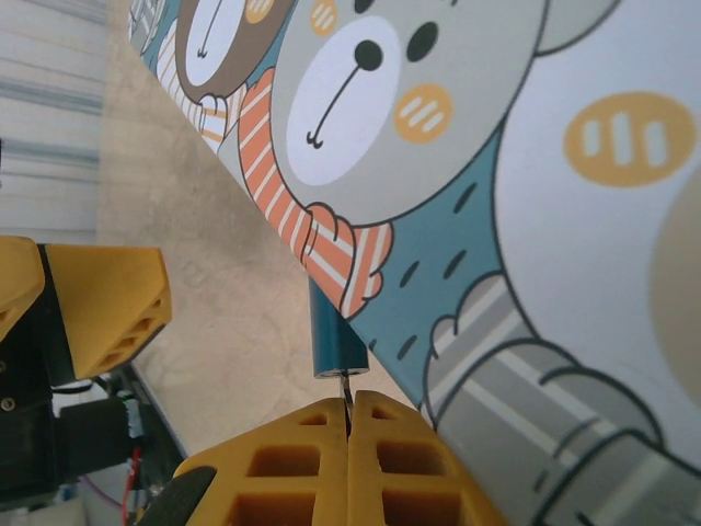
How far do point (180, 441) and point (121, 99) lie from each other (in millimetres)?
370

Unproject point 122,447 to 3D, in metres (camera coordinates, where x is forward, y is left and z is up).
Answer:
(0.385, 0.203, -0.168)

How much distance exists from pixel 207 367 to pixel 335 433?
252 millimetres

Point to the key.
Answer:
(346, 386)

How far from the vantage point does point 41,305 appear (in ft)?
0.58

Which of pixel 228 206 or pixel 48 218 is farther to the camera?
pixel 48 218

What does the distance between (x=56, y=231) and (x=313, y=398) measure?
0.57 m

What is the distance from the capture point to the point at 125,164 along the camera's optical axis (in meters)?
0.47

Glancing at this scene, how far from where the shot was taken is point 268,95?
0.258ft

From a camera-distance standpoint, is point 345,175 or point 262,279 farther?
point 262,279

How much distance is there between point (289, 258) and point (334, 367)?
14.1cm

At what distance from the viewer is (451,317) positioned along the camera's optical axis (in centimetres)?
4.9

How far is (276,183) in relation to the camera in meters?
0.07

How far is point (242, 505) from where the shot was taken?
6.0 centimetres

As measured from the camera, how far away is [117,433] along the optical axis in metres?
0.38

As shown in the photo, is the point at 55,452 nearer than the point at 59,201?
Yes

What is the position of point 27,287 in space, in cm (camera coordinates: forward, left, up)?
(11.4, 8.5, -0.7)

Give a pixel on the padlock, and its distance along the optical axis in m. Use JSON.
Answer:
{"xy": [332, 334], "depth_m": 0.087}

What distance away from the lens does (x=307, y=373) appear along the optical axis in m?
0.21
